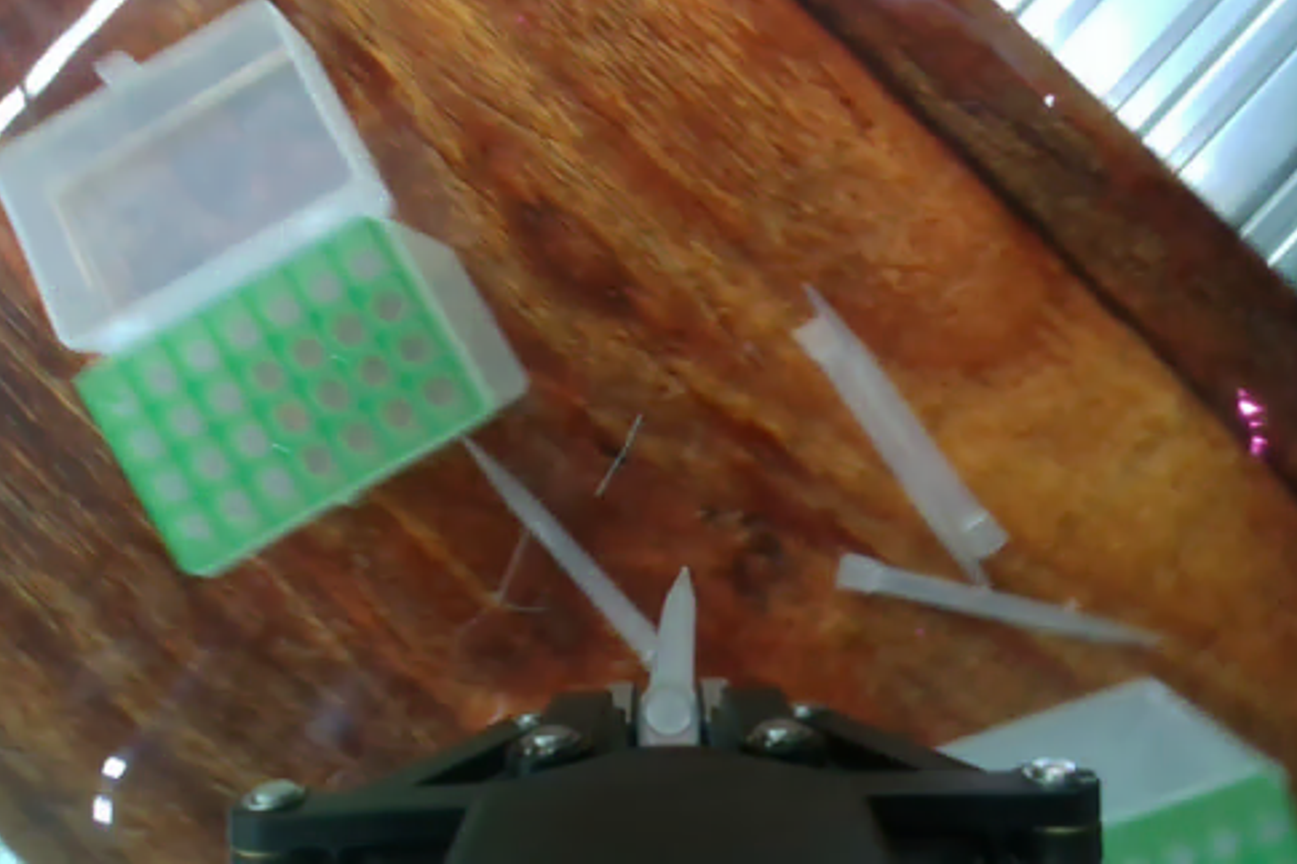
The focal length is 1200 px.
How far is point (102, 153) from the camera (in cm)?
57.1
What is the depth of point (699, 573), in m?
0.570
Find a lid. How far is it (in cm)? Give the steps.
Location: (188, 177)
Opposite edges: (24, 252), (333, 93)
Size in the image = √((333 - 24)² + (252 - 93)²) = 348 px
Real size ≈ 15.9 cm
Distance from the camera = focal length · real size / size in the image = 1200 · 15.9 / 348 = 54.8 cm
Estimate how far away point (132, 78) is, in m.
0.568
